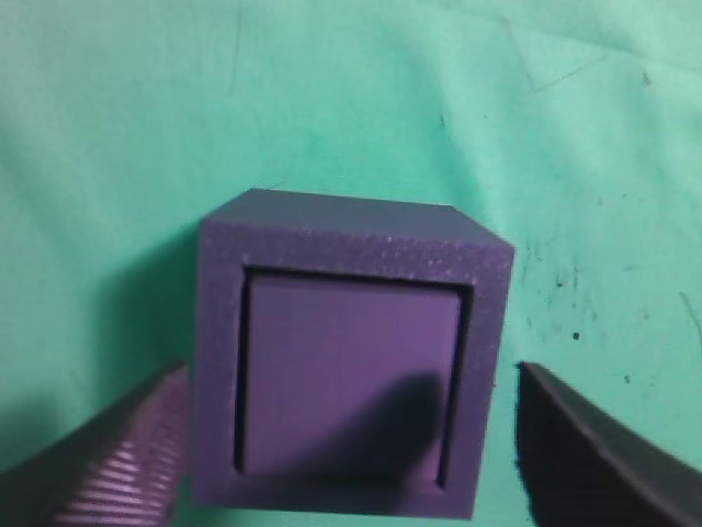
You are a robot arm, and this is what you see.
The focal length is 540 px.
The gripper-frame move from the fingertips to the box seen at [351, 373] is 1 mm to the right, 19 mm down and 18 mm forward.
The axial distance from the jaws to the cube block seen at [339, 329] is 22 mm.
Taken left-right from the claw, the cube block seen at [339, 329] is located 2 mm to the left.
